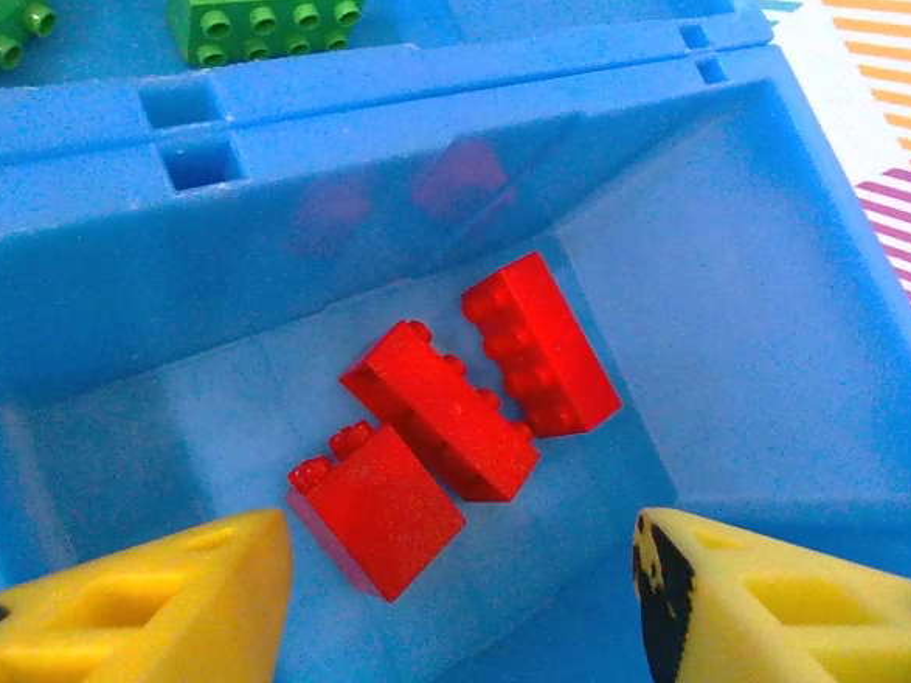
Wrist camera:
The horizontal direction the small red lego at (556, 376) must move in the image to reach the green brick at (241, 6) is left.
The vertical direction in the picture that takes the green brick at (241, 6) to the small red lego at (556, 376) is down.
